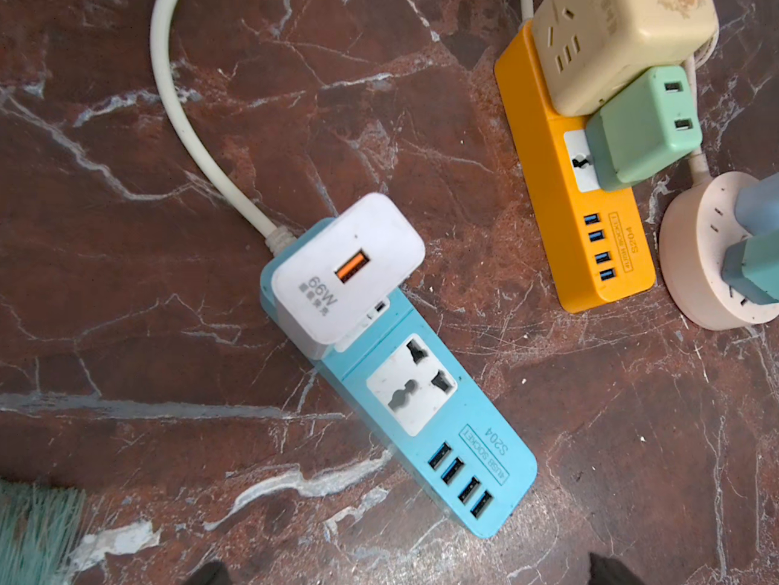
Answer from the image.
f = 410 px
(1) Judged from the camera's view, is the sentence 'the green charger at (x=642, y=125) is not on the gripper's right' false or true?
Solution: false
(2) Suppose the round pink socket is moved to where the white charger at (x=347, y=266) now sits. Which way does it go in the image, right or left?
Solution: left
(3) If the camera moved only as far as the white charger at (x=347, y=266) is away, would it still fall short of the round pink socket?
Solution: yes
(4) Reading the image line by line, starting at the top like a page of text, which of the blue power strip at (x=423, y=417) or the green charger at (x=642, y=125) comes earlier?
Solution: the green charger
(5) To bring the round pink socket to the middle of the view, should the image content be dragged left or right?
Solution: left
(6) Scanning the photo bottom row first and moving up, which gets encountered later, the round pink socket or the green charger at (x=642, y=125)?
Solution: the green charger
